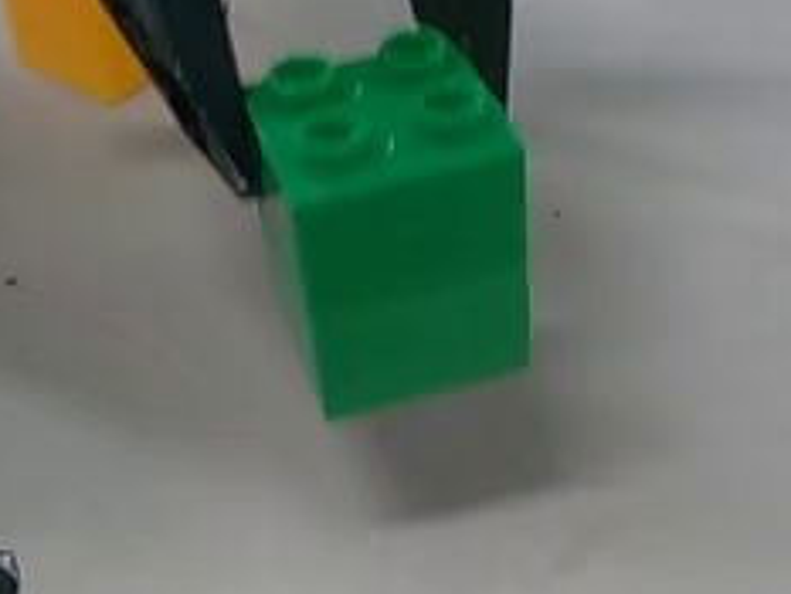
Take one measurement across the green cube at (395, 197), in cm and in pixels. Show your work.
Real size ~ 4.6 cm
Endpoints: (364, 58), (439, 390)
Size in pixels = sqrt((439 - 364)**2 + (390 - 58)**2) = 340 px
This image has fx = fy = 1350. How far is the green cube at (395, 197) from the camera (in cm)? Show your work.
Distance = focal length * real size / size in pixels = 1350 * 4.6 / 340 = 18.3 cm
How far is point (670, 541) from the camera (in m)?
0.203
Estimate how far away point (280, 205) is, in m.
0.172
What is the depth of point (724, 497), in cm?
20.9
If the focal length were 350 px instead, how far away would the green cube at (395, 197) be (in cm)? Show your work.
Distance = focal length * real size / size in pixels = 350 * 4.6 / 340 = 4.7 cm
